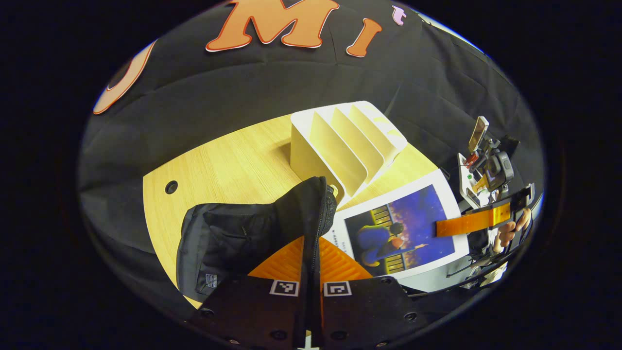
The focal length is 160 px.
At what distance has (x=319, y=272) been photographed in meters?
0.083

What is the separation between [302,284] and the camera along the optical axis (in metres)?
0.070

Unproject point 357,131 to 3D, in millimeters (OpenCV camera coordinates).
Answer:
(132, -149, 401)

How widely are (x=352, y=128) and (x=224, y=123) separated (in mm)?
411

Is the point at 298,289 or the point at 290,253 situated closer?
the point at 298,289

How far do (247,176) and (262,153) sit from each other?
106mm

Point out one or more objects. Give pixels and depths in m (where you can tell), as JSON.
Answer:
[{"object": "tabletop", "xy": [228, 155], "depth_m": 0.452}, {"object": "empty shelf", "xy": [340, 146], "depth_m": 0.371}, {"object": "bag", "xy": [242, 233], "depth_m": 0.298}, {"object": "book", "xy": [398, 230]}]

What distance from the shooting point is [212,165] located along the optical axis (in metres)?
0.418

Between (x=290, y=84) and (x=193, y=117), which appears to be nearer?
(x=193, y=117)

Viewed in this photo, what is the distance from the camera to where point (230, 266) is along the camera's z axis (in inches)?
9.76

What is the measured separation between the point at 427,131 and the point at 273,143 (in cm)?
102.3

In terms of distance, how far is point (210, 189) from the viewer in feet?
1.228

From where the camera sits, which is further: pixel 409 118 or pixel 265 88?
pixel 409 118

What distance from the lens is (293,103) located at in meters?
0.565

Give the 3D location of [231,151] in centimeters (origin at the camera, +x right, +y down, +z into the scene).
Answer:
(-26.1, -10.1, 46.1)

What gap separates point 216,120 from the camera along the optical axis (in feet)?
1.317

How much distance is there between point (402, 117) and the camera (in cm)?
84.0

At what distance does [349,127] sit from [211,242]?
0.490 metres
